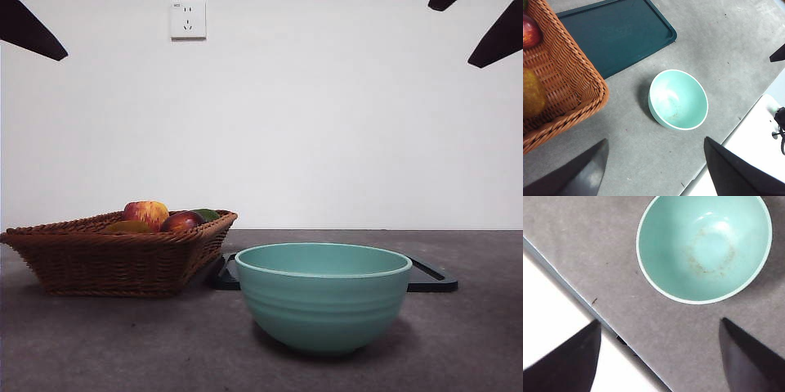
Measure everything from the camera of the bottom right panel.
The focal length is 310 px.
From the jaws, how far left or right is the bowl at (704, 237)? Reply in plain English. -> The side-to-side move that centers the gripper on the bowl at (704, 237) is 4.8 centimeters right.
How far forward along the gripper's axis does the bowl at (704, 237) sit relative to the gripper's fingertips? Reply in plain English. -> The along-axis distance from the fingertips to the bowl at (704, 237) works out to 20.4 centimeters.
